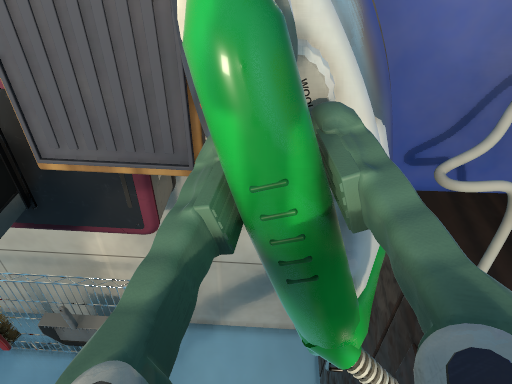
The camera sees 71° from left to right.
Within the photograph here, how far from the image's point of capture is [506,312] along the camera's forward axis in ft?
0.188

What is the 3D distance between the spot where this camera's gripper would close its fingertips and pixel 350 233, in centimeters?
6.2

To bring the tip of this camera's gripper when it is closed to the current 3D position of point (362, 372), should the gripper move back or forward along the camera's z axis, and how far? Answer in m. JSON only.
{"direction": "forward", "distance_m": 0.034}

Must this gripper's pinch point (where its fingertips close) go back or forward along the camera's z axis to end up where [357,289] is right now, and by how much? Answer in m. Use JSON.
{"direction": "forward", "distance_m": 0.026}

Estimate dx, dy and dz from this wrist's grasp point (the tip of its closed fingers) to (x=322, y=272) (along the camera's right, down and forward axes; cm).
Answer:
(1.2, 4.2, -1.7)

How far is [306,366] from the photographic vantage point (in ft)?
4.481

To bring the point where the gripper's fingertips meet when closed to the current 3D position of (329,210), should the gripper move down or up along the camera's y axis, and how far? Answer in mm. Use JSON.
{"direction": "down", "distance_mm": 21}

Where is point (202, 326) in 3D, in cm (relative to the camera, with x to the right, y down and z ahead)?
(-22.2, 55.9, 148.6)

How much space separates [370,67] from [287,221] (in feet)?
0.342

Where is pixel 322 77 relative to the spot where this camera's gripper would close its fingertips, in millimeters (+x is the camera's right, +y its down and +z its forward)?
(15, -28, 1)

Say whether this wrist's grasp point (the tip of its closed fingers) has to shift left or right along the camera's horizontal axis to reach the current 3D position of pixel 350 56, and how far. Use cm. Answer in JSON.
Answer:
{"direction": "right", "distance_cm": 3.0}

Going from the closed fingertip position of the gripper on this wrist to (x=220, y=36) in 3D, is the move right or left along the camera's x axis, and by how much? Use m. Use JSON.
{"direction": "left", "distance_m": 0.018}

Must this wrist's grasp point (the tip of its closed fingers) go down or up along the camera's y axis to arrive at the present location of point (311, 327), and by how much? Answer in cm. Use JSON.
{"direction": "down", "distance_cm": 6.8}

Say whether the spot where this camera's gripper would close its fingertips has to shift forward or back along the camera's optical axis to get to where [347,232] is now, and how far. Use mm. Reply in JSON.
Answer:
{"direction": "forward", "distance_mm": 37}

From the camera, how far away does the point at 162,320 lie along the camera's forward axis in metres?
0.085

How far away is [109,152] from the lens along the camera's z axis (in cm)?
29.9

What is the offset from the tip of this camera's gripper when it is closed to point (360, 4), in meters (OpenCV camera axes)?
(0.036, -0.066, 0.021)

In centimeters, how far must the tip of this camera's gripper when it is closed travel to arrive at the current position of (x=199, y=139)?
16.9

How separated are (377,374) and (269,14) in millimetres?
167
